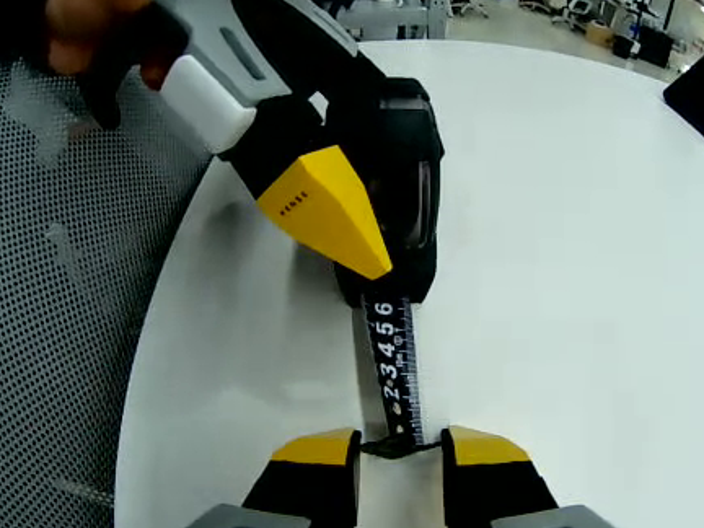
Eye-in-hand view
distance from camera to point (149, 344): 6.2 inches
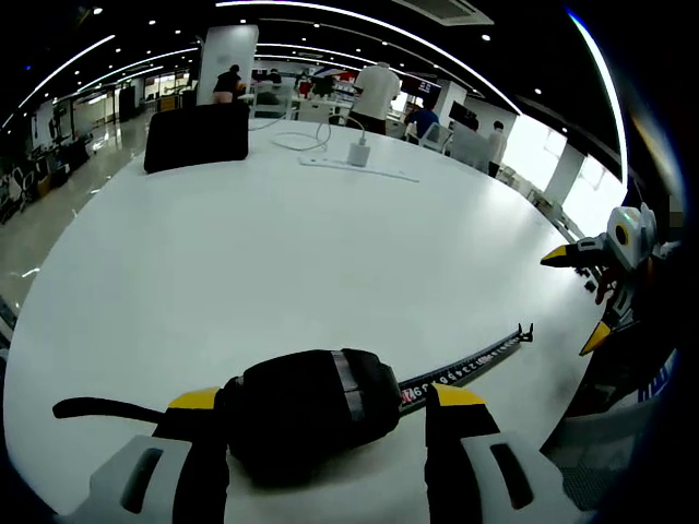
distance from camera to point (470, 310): 9.5 inches
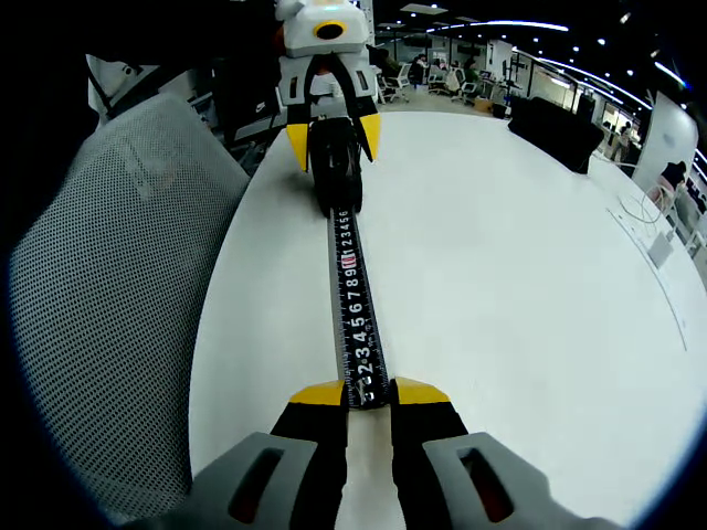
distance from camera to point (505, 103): 114.6 inches
